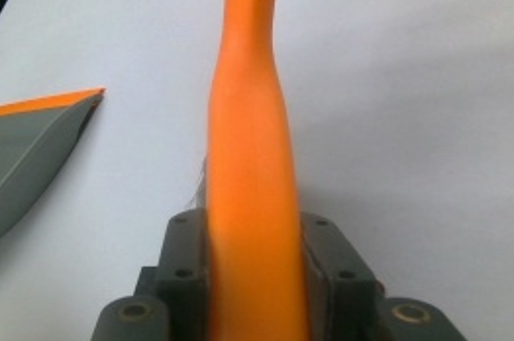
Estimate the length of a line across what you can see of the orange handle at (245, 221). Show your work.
Real size: about 1.9 cm
Endpoints: (210, 221), (299, 221)
Size in pixels = 299 - 210 = 89 px
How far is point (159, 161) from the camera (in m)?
0.21
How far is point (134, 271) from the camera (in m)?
0.19
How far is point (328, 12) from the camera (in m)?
0.19
